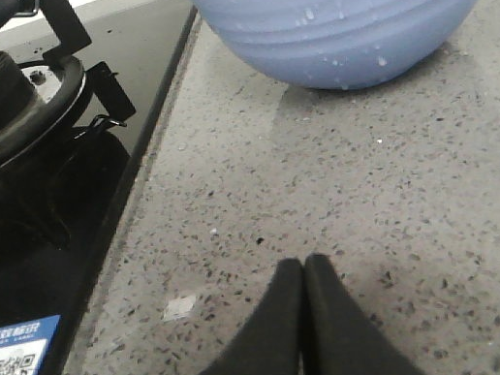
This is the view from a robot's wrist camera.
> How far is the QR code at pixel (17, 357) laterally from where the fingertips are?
It comes to 3.7 in left.
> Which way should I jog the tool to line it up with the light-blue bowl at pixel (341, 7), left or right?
I'm going with right.
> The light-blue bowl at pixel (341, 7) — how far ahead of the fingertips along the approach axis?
Approx. 2.7 in.
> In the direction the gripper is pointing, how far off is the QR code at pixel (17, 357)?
Around 1.1 in to go.
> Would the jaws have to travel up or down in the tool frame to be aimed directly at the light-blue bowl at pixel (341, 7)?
It's up.
